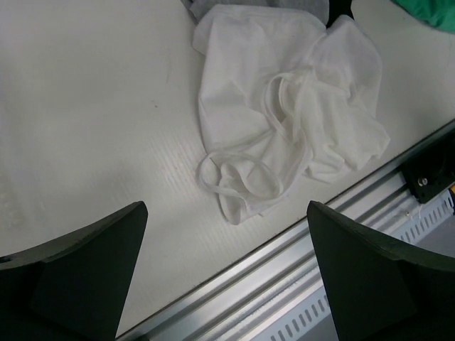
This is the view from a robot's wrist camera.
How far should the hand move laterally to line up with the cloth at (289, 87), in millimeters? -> 74 millimeters right
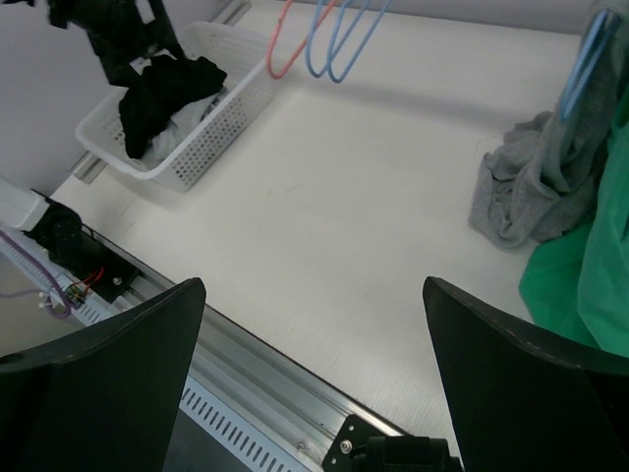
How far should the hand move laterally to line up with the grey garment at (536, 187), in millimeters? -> 243 millimeters right
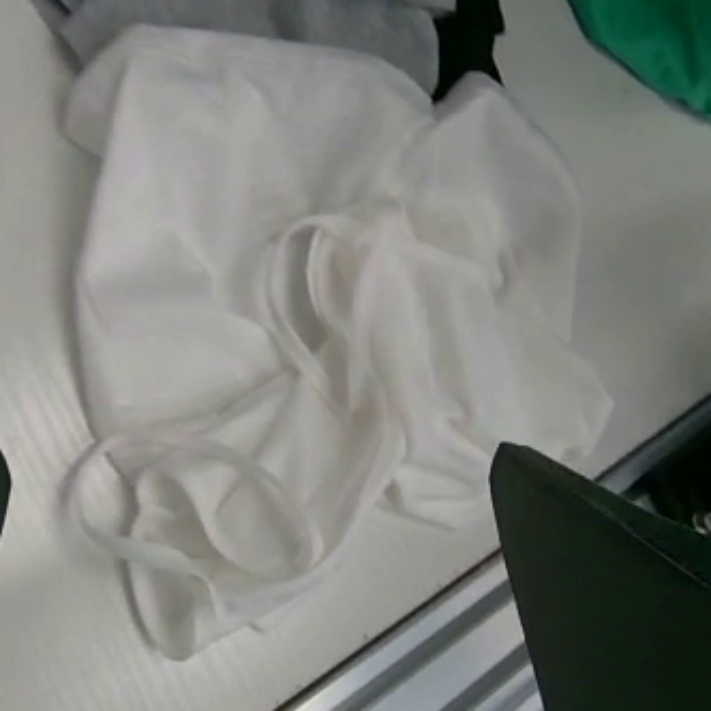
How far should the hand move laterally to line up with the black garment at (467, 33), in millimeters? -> 107 millimeters right
